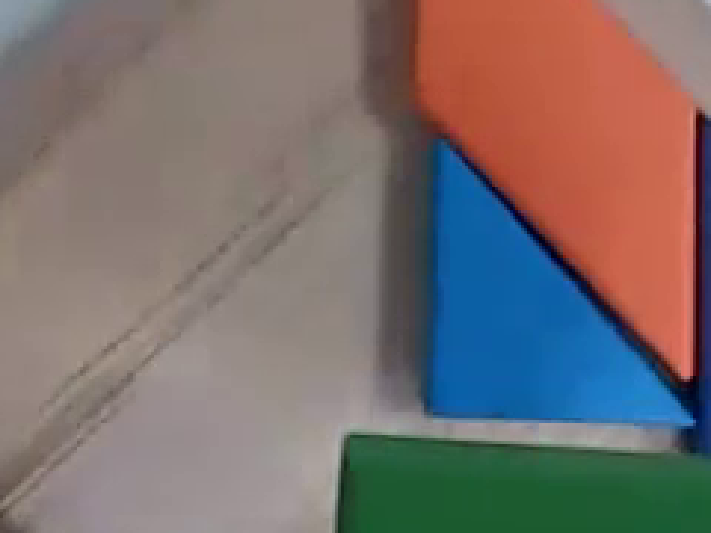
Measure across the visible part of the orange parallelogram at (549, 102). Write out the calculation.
True size ≈ 2.3 cm
Edge pixels: (481, 169), (626, 29)
Size in the image = √((626 − 481)² + (169 − 29)²) = 202 px
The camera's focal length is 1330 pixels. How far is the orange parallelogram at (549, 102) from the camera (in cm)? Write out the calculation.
Distance from the camera = focal length × true size / size in the image = 1330 × 2.3 / 202 = 15.1 cm
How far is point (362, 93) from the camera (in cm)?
16.1
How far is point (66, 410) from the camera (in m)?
0.163
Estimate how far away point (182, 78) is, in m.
0.159
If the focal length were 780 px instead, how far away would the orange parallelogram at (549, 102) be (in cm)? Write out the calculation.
Distance from the camera = focal length × true size / size in the image = 780 × 2.3 / 202 = 8.9 cm
